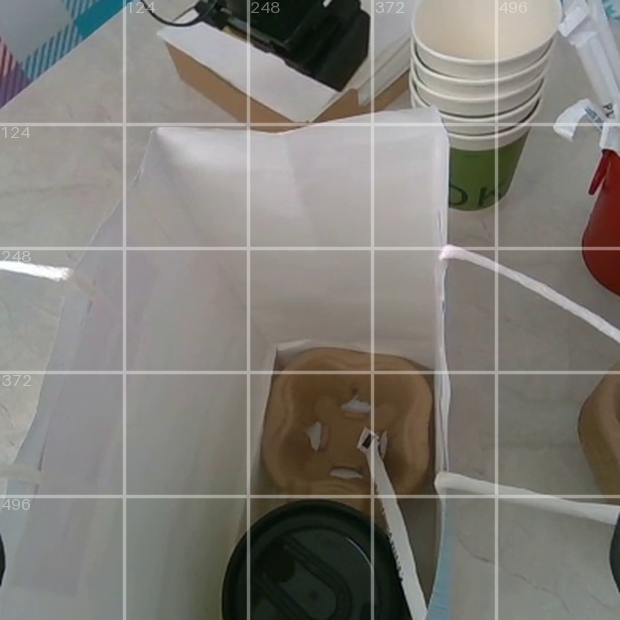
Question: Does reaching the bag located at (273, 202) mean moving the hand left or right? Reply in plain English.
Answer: Looks like left.

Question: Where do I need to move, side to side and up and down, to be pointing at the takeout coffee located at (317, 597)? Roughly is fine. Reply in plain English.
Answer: About 8 mm to the right and 174 mm down.

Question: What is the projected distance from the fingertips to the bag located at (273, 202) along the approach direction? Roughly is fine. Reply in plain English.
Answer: The bag located at (273, 202): 191 mm.

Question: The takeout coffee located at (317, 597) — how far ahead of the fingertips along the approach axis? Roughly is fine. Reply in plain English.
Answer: About 126 mm along the axis.

